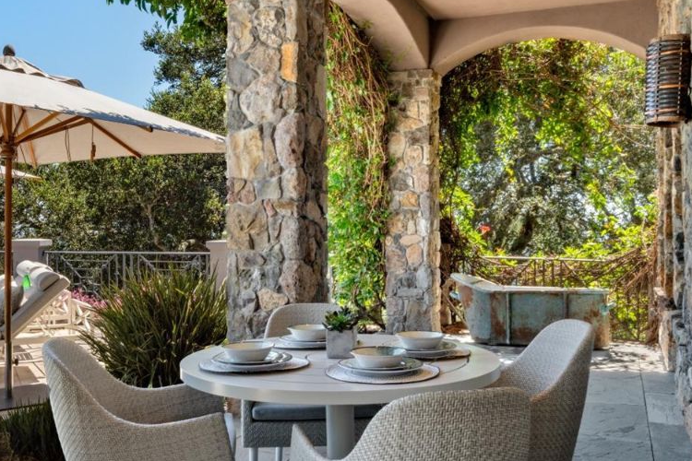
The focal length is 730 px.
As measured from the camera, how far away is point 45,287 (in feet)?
17.8

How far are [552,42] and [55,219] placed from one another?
934cm

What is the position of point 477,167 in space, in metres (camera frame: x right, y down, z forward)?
(2.15, -1.04, 12.12)

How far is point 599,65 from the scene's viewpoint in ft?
26.5

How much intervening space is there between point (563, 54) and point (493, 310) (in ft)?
9.36

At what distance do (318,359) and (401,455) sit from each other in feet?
2.90

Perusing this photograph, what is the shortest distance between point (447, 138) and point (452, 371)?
18.3 ft

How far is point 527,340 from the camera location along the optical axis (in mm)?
6411

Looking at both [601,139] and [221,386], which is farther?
[601,139]

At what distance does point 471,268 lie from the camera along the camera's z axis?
7.75m

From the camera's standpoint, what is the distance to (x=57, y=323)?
6694mm

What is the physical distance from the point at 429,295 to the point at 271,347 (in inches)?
178

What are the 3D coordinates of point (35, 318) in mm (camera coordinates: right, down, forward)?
(-2407, 683, 5543)

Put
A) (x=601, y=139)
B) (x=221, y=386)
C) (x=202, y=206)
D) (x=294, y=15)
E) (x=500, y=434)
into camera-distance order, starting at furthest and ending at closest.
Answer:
1. (x=202, y=206)
2. (x=601, y=139)
3. (x=294, y=15)
4. (x=221, y=386)
5. (x=500, y=434)

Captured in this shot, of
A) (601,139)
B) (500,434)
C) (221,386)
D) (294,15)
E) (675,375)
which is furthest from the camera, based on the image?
(601,139)

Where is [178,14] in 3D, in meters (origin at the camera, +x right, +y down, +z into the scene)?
(-1.14, -1.47, 4.89)

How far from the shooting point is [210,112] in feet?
42.3

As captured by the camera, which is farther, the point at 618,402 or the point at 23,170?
the point at 23,170

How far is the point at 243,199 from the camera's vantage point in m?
4.02

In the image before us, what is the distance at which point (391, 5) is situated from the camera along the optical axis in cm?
552

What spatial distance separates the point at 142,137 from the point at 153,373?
5.60ft

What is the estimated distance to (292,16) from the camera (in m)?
3.89

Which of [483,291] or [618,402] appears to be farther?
[483,291]
